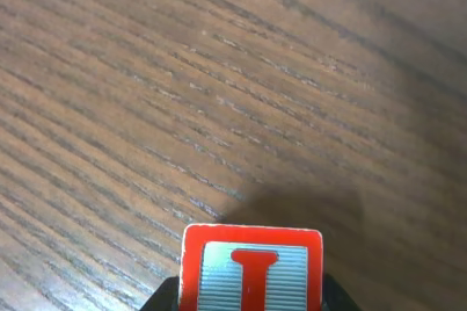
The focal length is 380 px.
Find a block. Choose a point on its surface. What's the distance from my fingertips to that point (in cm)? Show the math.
Where the fingertips would meet: at (241, 305), depth ≈ 9.5 cm
Block: at (252, 266), depth ≈ 7.8 cm
Forward = object depth - fingertip depth = 7.8 - 9.5 = -1.7 cm
Right of the fingertips ≈ 0.2 cm
Down from the fingertips ≈ -1.4 cm
Distance = √(forward² + right² + down²) = √((-1.7)² + 0.2² + (-1.4)²) = 2.2 cm
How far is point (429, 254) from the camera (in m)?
0.11
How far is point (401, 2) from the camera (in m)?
0.12
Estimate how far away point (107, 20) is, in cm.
12.8
